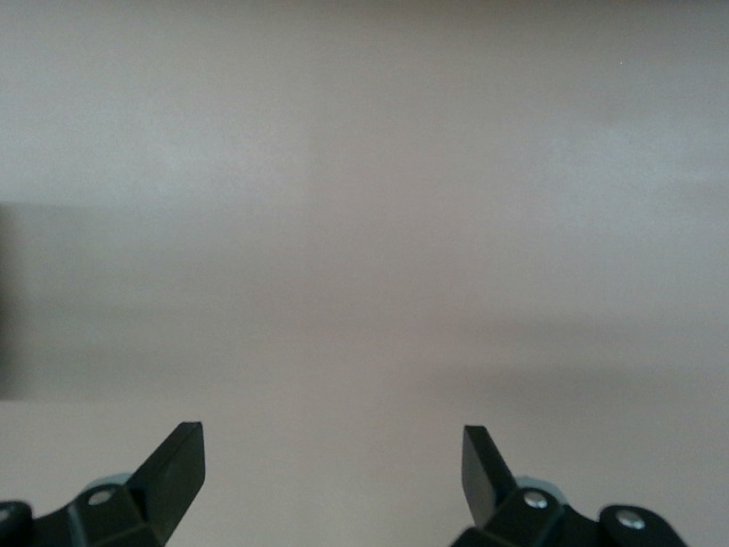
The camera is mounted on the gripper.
(1) Where along the depth axis is pixel (292, 386), counting from the camera in millimetres? Use a full sentence.
Solution: The z-distance from the camera to pixel (292, 386) is 566 millimetres.
(2) Compute the depth of pixel (693, 365) in camera coordinates. Answer in millimetres. Use a full sentence.
Solution: Pixel (693, 365) has a depth from the camera of 556 millimetres.
(3) Which is nearest the camera out of pixel (48, 139) and pixel (506, 508)? Use a full sentence.
Solution: Between pixel (48, 139) and pixel (506, 508), the lens is nearest to pixel (506, 508).
